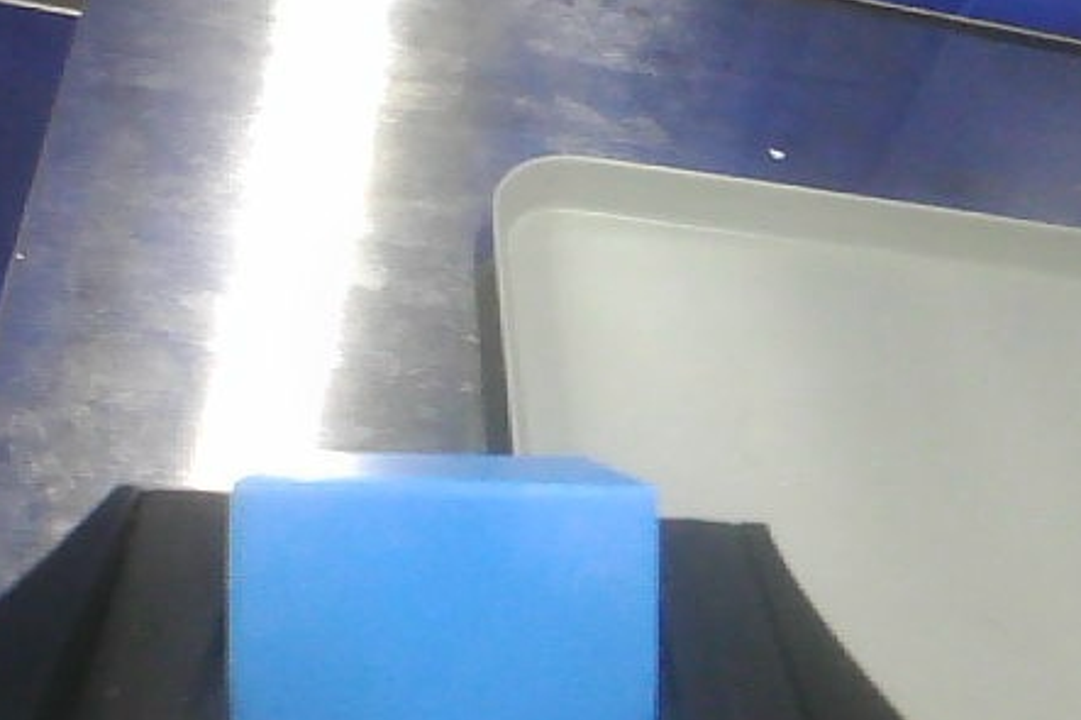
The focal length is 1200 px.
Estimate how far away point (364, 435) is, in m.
0.330
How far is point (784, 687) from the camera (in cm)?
9.2
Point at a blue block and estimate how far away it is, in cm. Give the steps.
Location: (445, 618)
Opposite edges: (232, 685), (654, 690)
Size in pixels = sqrt((654 - 232)^2 + (690 - 685)^2) = 422 px
Actual size ≈ 3.3 cm
Depth = focal length * actual size / size in pixels = 1200 * 3.3 / 422 = 9.4 cm
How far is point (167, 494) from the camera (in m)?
0.115
